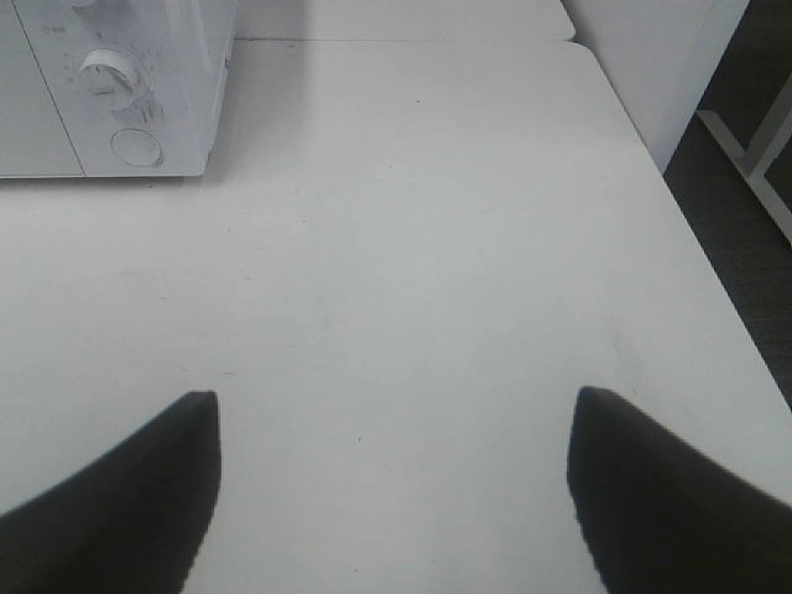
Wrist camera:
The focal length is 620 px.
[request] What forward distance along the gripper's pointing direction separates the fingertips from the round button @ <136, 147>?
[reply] 15.0 inches
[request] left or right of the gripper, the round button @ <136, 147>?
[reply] left
